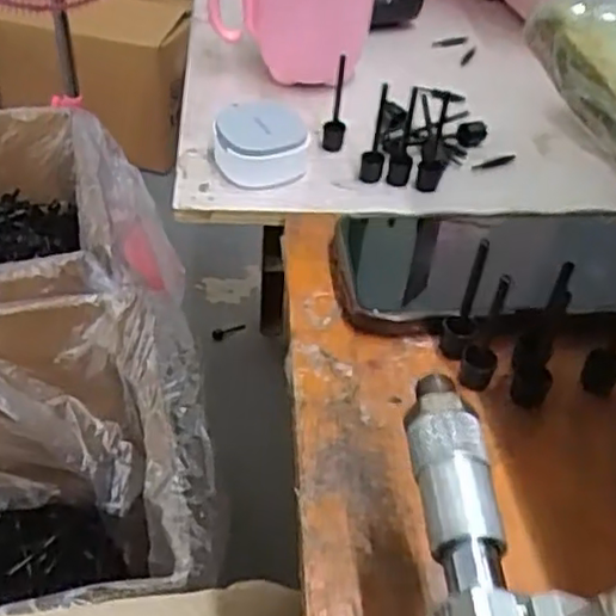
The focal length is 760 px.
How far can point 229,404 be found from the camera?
4.101 feet

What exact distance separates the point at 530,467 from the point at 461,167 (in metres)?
0.211

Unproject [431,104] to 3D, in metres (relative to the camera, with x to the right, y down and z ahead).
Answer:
(0.089, -0.147, 0.551)

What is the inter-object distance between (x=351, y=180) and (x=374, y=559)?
238mm

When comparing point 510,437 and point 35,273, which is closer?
point 510,437

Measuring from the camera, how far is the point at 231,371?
1.288 meters

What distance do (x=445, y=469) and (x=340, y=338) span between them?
5.46 inches

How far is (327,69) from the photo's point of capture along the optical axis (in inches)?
22.69

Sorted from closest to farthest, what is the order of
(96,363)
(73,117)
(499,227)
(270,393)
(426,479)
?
(426,479) < (499,227) < (96,363) < (73,117) < (270,393)

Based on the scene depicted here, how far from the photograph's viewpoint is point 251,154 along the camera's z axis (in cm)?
43.5

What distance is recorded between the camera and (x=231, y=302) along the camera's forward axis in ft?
4.474

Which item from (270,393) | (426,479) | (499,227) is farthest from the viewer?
(270,393)

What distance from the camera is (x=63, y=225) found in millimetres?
1055

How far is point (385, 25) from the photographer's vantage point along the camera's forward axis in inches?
23.93

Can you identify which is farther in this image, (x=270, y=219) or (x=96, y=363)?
(x=96, y=363)

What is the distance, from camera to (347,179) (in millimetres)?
461

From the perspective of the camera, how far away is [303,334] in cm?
36.8

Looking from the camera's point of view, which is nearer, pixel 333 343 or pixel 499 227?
pixel 333 343

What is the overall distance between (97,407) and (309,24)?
1.487 ft

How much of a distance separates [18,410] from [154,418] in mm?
190

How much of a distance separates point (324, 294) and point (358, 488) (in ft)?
0.355

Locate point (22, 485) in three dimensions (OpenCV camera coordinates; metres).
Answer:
(-0.325, 0.202, 0.862)

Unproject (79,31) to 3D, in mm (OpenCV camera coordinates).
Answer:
(-436, -528, 1394)
